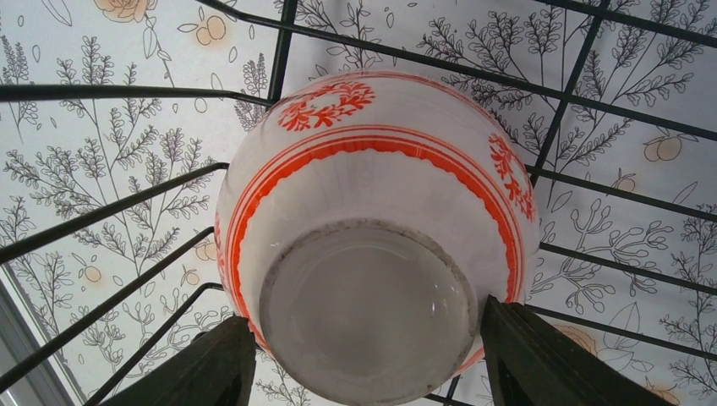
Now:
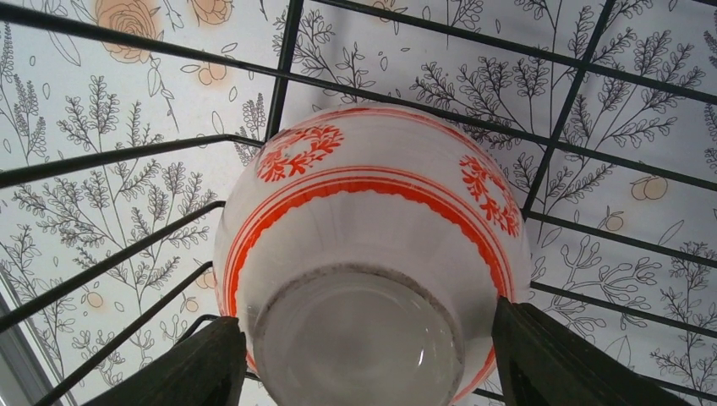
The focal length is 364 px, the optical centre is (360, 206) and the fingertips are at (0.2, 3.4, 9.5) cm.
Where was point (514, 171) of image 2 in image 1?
[524, 132]
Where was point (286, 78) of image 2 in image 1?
[290, 30]
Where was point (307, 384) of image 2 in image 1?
[310, 339]
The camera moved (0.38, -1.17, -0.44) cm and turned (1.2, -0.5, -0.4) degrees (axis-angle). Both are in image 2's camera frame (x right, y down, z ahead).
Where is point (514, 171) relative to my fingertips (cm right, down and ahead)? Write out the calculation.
Match in image 1: (524, 132)
Lens distortion: small
With the camera's turn undone = (524, 132) rotated by (-1.2, 0.5, 0.4) degrees = (528, 141)
Disparity in y = 141 - 171 = -30 px
Pixels from centre = 141 - 206 = -65 px
Depth = (focal length × move down - pixels from centre × move ahead) / disparity = (364 × (-1.17) - (-65) × (-0.44)) / (-30) = (-425.88 - 28.6) / (-30) = -454.48 / (-30) = 15.1 cm
Right of the camera = (x - centre x) × depth / focal length = (514 - 360) × 15.1 / 364 = 6.4 cm
Down from the camera = (y - centre y) × depth / focal length = (171 - 206) × 15.1 / 364 = -1.5 cm
Offset = (right, down, depth) - fingertips = (6.4, -1.5, 15.1) - (0.2, 3.4, 9.5) = (6.2, -4.9, 5.6) cm
Is that point where the fingertips would close? no
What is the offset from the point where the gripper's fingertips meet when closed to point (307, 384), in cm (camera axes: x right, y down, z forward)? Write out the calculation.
Match in image 1: (310, 339)
Lens distortion: small
With the camera's turn undone = (310, 339) rotated by (-1.2, 0.5, 0.4) degrees = (312, 347)
Disparity in y = 347 - 384 = -37 px
Pixels from centre = 347 - 206 = 141 px
Depth = (focal length × move down - pixels from centre × move ahead) / disparity = (364 × (-1.17) - 141 × (-0.44)) / (-37) = (-425.88 - (-62.04)) / (-37) = -363.84 / (-37) = 9.8 cm
Right of the camera = (x - centre x) × depth / focal length = (307 - 360) × 9.8 / 364 = -1.4 cm
Down from the camera = (y - centre y) × depth / focal length = (384 - 206) × 9.8 / 364 = 4.8 cm
Offset = (right, down, depth) - fingertips = (-1.4, 4.8, 9.8) - (0.2, 3.4, 9.5) = (-1.6, 1.4, 0.3) cm
Is that point where the fingertips would close? maybe
